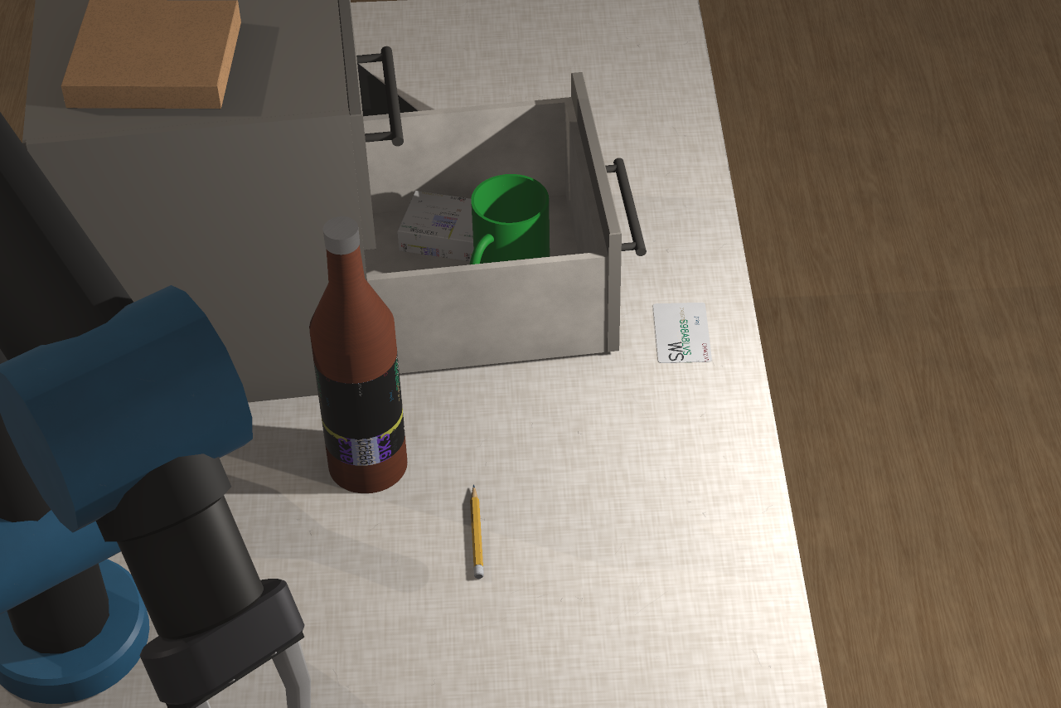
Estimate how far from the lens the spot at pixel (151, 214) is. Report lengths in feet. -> 6
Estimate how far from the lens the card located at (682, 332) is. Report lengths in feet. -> 6
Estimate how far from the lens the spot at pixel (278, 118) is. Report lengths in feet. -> 6
